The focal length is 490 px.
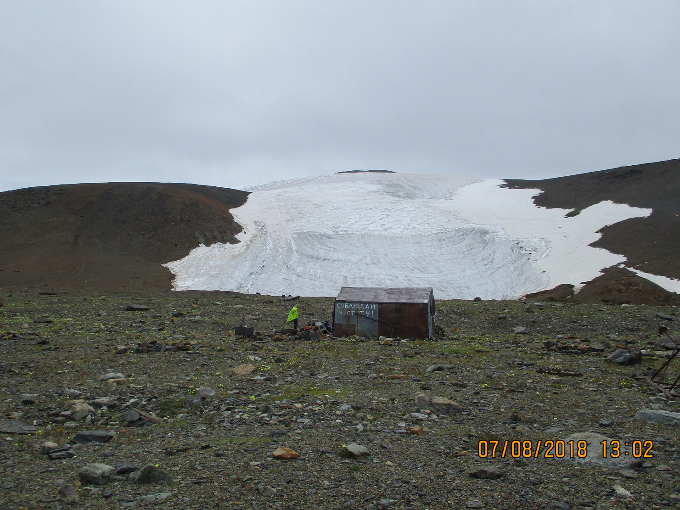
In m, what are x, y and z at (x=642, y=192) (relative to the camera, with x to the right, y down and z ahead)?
(25.58, -5.28, 41.85)

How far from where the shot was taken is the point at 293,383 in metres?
9.92

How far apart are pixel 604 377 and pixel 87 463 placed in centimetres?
997

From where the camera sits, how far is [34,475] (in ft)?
18.1

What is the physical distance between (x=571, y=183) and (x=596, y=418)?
5027cm

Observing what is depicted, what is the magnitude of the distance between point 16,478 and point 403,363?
8657 mm

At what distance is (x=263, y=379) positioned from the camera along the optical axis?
402 inches

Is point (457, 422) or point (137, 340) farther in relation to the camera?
point (137, 340)

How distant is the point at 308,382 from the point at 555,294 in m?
22.6

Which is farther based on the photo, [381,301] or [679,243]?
[679,243]

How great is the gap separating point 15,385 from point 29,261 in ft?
88.7

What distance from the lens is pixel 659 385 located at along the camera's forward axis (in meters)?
9.68

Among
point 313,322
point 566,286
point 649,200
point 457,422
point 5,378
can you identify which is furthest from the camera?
point 649,200

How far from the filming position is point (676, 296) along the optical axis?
24.1 m

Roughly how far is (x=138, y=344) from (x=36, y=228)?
29.6 metres

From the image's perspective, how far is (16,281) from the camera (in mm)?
29361

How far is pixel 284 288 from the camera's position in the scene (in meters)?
32.5

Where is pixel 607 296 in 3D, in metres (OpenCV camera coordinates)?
(13.62, 2.13, 25.26)

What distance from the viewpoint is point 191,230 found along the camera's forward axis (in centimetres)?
3999

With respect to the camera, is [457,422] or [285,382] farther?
[285,382]

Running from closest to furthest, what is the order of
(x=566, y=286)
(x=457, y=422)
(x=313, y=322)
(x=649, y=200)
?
(x=457, y=422), (x=313, y=322), (x=566, y=286), (x=649, y=200)

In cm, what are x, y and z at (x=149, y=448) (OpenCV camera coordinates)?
(-254, 257, 653)

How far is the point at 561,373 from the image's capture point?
1088 centimetres
